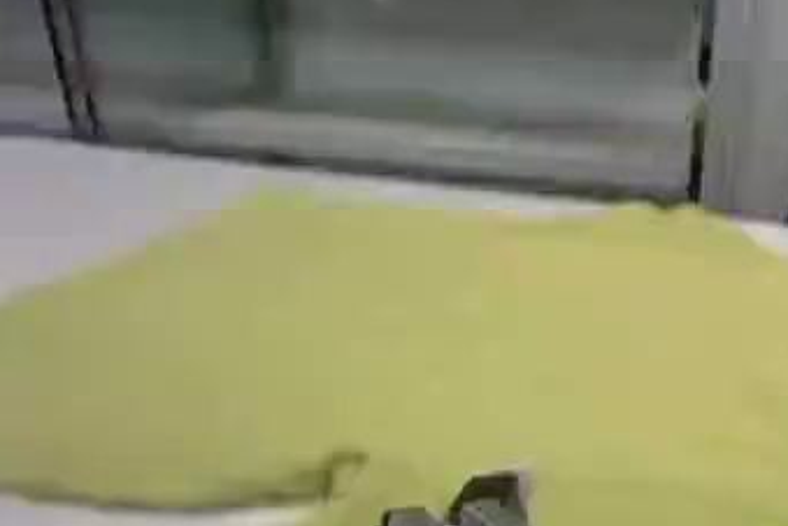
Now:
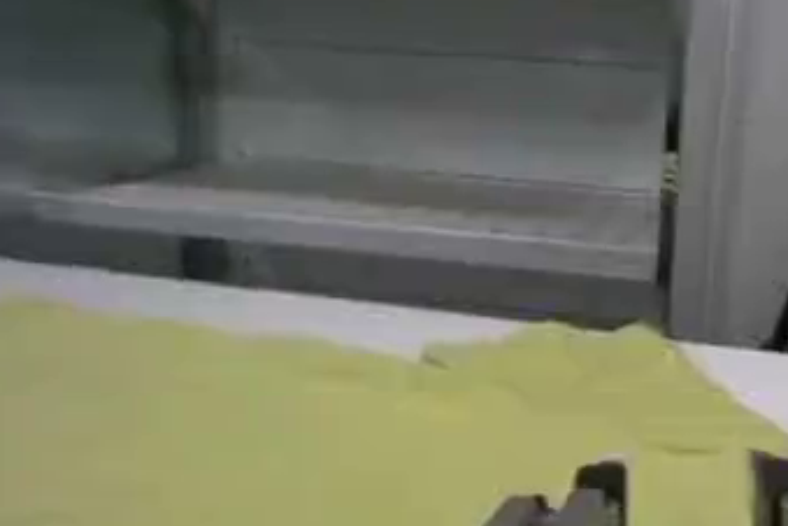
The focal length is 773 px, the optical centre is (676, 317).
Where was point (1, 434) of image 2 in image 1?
[323, 253]
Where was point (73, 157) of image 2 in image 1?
[183, 84]
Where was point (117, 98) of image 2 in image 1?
[214, 33]
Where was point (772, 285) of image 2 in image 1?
[777, 203]
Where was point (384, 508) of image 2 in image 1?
[568, 290]
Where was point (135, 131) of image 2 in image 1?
[228, 62]
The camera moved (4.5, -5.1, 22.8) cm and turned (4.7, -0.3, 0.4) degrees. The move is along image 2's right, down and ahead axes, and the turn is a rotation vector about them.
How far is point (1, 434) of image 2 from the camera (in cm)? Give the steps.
Same point in image 1: (323, 253)
Lens distortion: too large to triangulate
Depth by eye ≈ 34.0 cm
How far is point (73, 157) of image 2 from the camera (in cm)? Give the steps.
Same point in image 1: (183, 84)
Lens distortion: too large to triangulate
Depth by eye ≈ 113.5 cm
